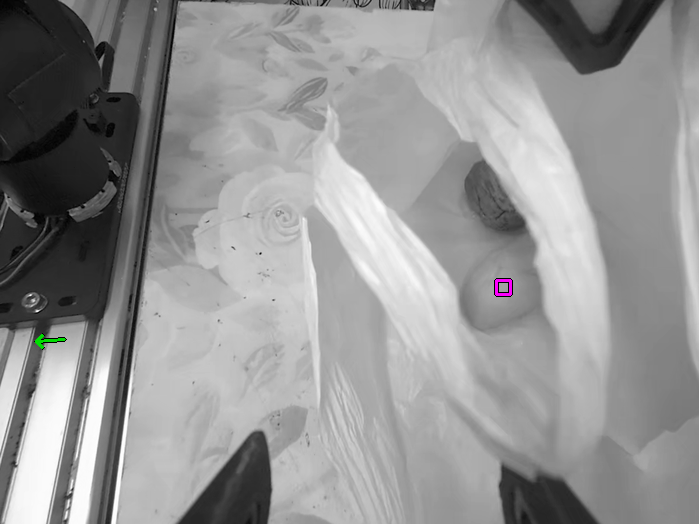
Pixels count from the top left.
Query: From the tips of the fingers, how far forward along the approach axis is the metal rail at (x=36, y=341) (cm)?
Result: 13 cm
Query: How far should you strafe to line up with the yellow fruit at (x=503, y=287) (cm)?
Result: right by 9 cm
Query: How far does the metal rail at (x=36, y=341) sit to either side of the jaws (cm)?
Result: left by 22 cm
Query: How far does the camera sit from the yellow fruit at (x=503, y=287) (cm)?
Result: 28 cm
